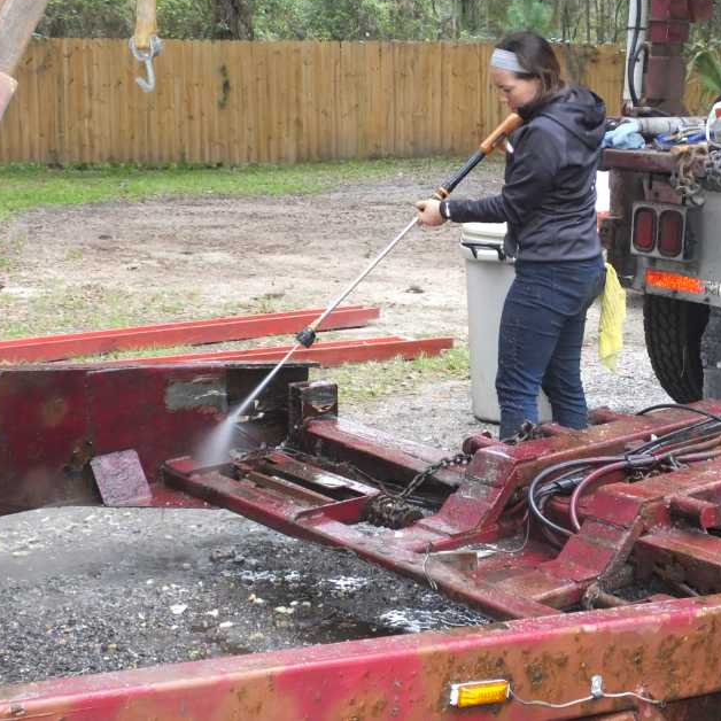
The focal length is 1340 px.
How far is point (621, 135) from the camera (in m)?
5.340
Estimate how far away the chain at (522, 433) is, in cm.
418.4
